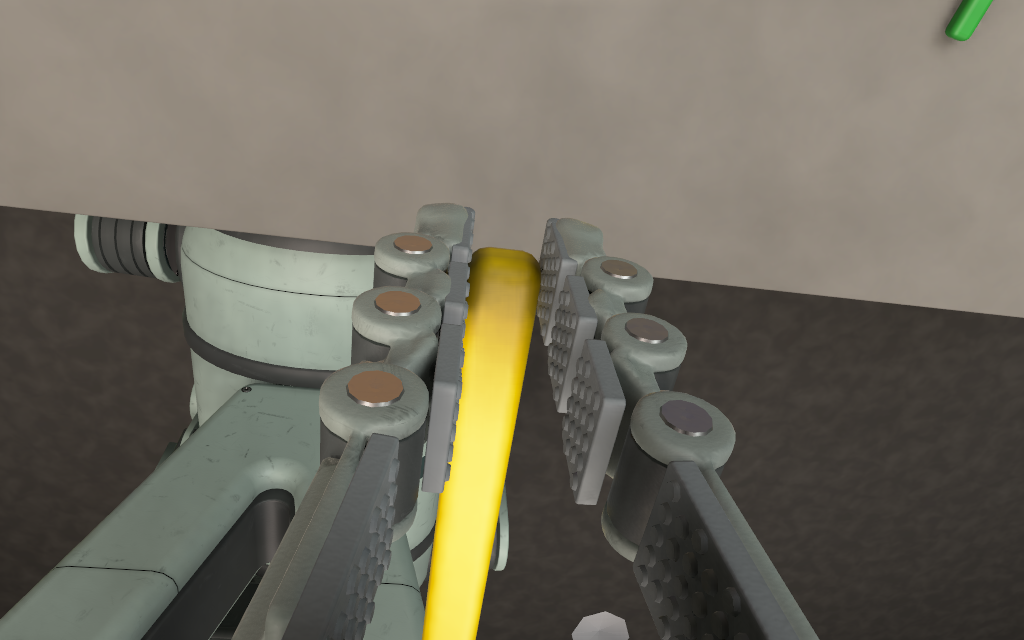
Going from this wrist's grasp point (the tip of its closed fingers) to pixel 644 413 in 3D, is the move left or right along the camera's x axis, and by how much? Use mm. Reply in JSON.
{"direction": "right", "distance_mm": 20}

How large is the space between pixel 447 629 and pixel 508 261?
0.429 ft

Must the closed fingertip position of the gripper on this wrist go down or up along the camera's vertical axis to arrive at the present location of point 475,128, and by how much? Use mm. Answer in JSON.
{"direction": "up", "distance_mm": 107}

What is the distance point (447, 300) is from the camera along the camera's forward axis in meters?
0.119

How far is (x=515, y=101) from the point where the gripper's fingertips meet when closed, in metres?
0.273

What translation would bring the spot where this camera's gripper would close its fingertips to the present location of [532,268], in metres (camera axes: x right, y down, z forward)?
(0.006, -0.005, 0.007)

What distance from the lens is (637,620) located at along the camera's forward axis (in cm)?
184.0

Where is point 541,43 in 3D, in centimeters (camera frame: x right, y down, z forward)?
(1.7, -15.6, 37.8)

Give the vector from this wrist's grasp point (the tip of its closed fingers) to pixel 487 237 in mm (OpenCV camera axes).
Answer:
(-15, -47, 287)

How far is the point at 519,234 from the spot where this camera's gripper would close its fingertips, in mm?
291

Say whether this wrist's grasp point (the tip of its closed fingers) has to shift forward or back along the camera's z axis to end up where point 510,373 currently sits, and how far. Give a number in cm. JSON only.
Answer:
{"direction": "forward", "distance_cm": 1.9}

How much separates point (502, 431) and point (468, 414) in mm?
11

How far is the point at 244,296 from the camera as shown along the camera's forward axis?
1.812 ft

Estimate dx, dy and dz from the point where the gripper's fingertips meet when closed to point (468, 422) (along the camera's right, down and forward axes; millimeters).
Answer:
(-10, 33, 26)

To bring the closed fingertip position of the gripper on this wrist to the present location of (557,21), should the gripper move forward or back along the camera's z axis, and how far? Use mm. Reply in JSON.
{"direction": "forward", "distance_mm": 223}

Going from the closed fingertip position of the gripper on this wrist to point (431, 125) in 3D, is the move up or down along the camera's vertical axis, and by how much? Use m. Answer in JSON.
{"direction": "up", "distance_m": 0.109}

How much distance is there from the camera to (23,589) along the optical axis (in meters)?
1.663

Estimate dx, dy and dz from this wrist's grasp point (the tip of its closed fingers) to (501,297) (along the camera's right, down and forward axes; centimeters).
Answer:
(-0.1, 0.1, 0.7)

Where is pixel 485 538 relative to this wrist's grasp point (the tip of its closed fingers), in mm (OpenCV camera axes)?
(-7, 71, 48)
